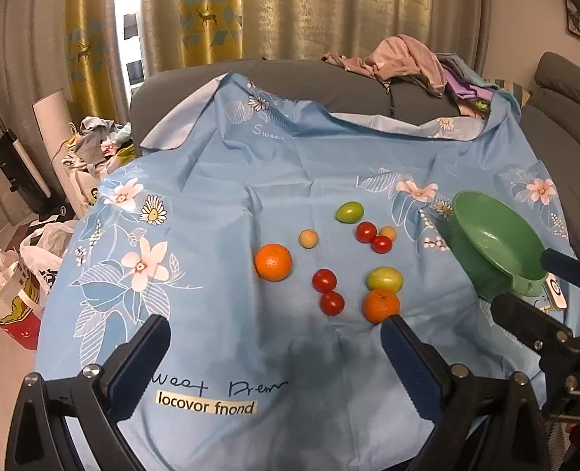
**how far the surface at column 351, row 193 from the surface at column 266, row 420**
370 mm.

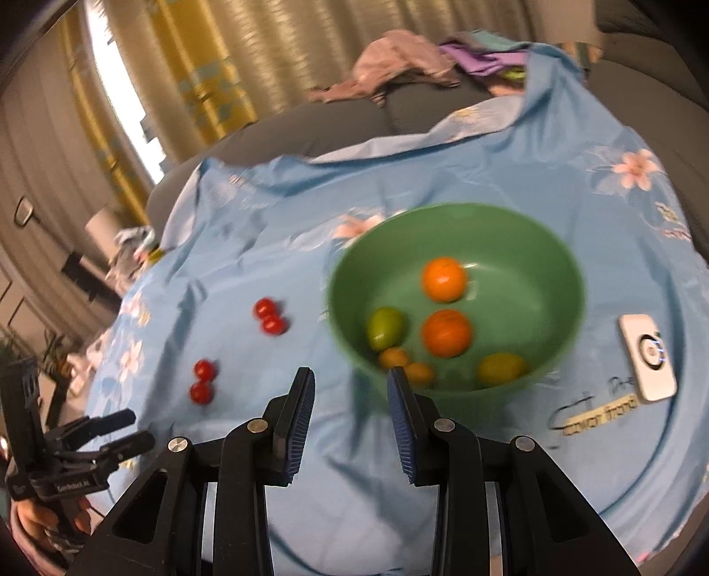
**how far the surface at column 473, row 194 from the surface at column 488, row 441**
419 mm.

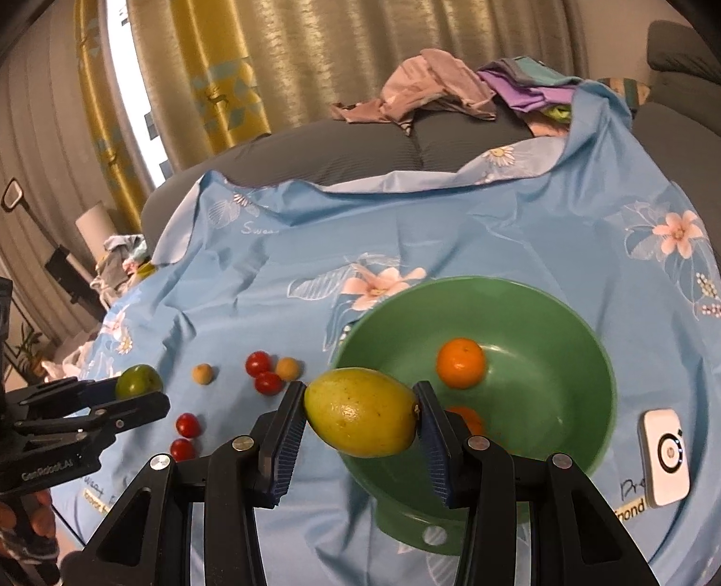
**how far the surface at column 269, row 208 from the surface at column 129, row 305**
382 mm.

